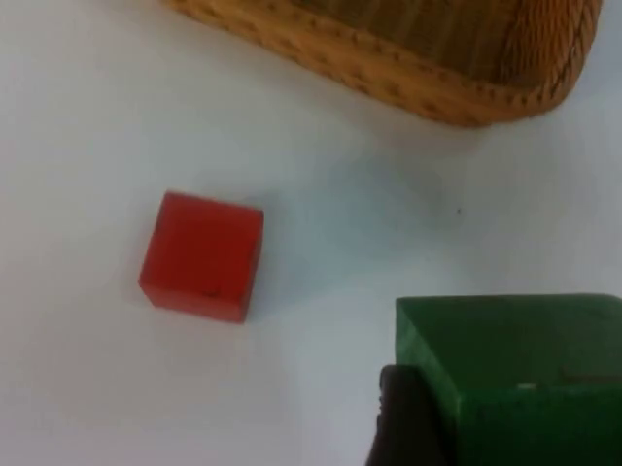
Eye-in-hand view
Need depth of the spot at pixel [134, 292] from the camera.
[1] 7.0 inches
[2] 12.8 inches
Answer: 2
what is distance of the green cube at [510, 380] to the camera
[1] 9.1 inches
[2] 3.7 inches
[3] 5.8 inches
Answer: 2
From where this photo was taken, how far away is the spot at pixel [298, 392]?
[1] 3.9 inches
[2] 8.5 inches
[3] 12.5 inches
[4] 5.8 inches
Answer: 3
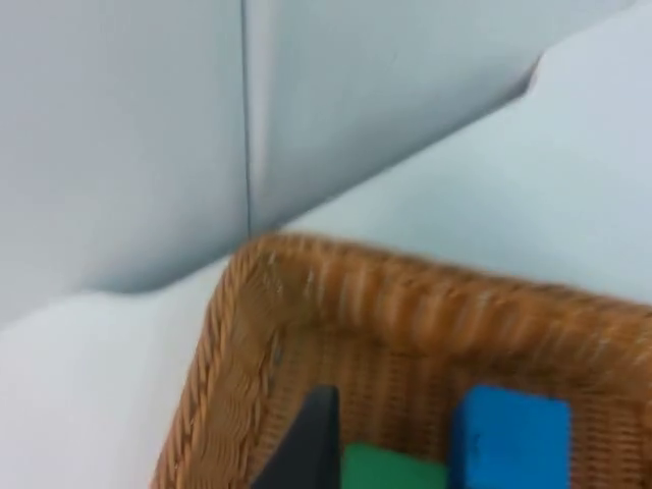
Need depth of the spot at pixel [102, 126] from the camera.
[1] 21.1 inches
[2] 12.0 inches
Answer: 2
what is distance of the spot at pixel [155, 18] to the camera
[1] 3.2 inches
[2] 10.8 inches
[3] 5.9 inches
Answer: 2
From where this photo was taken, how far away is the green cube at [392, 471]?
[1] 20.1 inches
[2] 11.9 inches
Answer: 2
